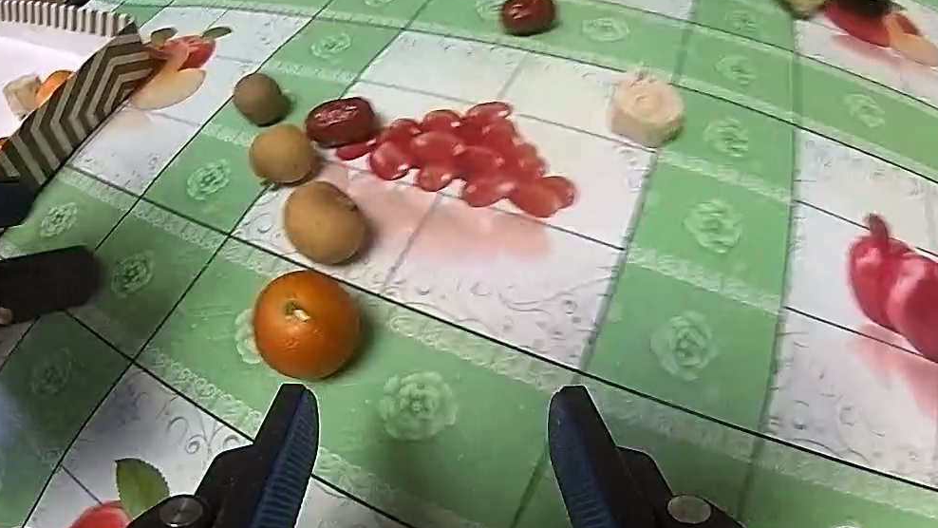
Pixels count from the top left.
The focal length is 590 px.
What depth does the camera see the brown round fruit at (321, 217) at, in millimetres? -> 181
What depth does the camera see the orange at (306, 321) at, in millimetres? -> 153
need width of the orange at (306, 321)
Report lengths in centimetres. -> 3.1
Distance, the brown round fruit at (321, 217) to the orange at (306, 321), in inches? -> 1.6
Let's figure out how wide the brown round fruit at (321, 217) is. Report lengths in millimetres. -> 25
